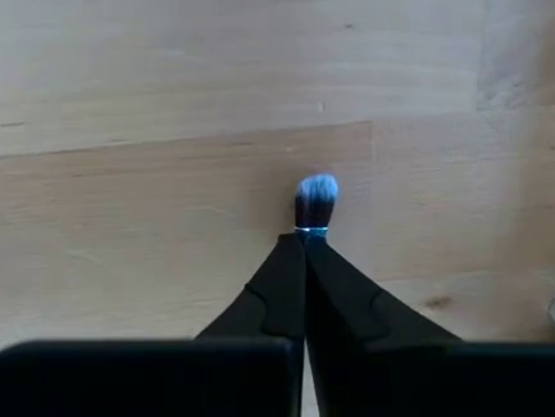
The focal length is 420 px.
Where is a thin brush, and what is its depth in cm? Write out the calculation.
Pixel: (315, 193)
Edges: (316, 175), (316, 235)
Size in the image = 235 - 175 = 60 px
Physical size: about 1.5 cm
Distance from the camera = focal length * physical size / size in the image = 420 * 1.5 / 60 = 10.5 cm
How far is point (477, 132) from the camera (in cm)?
9.9
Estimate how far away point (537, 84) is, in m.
0.096
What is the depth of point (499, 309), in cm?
12.3
